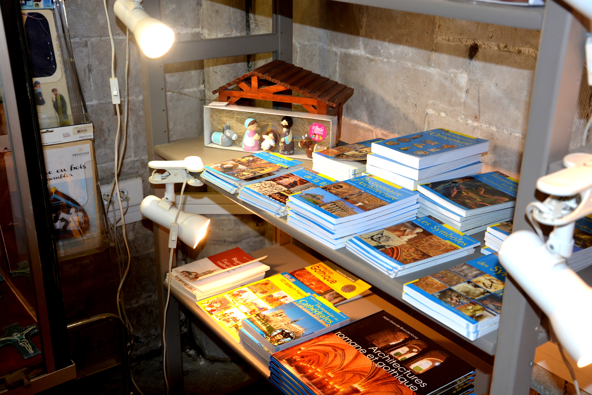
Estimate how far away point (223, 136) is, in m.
1.64
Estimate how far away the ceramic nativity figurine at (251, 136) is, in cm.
162.7
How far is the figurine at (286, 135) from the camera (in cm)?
159.7
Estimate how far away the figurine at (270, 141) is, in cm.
161.8
